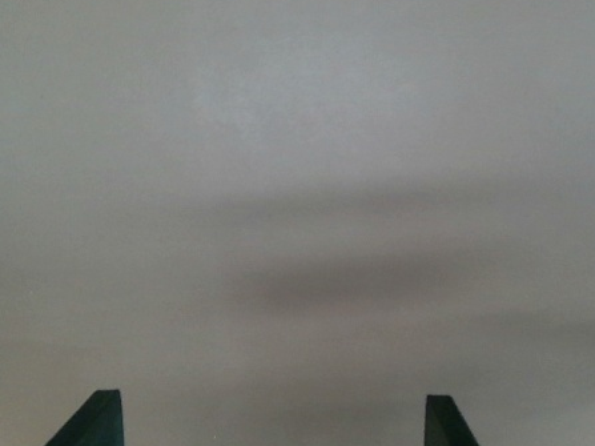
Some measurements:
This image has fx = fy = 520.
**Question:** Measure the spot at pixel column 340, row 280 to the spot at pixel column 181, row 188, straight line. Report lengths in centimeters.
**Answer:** My estimate is 19.6 centimeters.

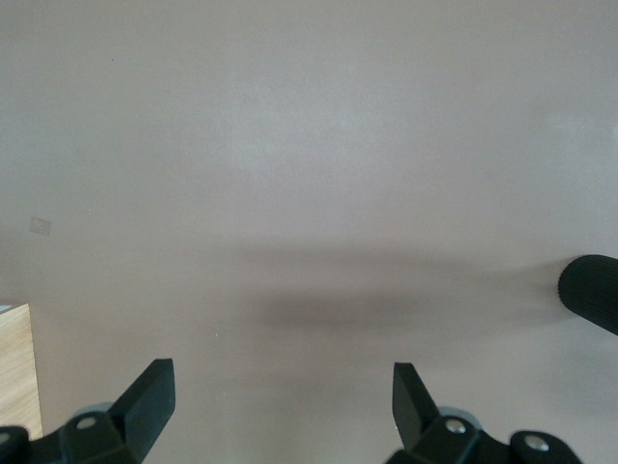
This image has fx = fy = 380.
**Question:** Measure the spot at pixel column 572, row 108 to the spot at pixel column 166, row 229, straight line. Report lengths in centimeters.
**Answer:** My estimate is 60.6 centimeters.

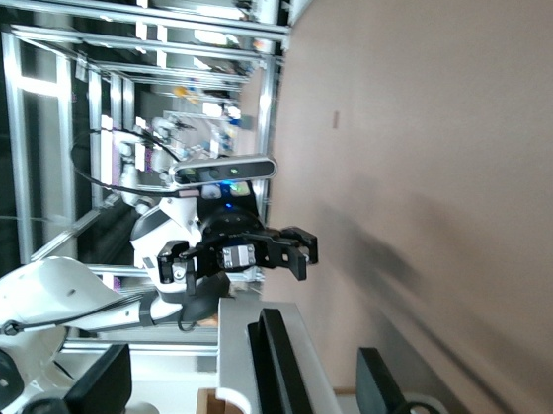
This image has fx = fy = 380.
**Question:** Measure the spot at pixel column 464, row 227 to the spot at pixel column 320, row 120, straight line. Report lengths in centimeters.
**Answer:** My estimate is 48.4 centimeters.

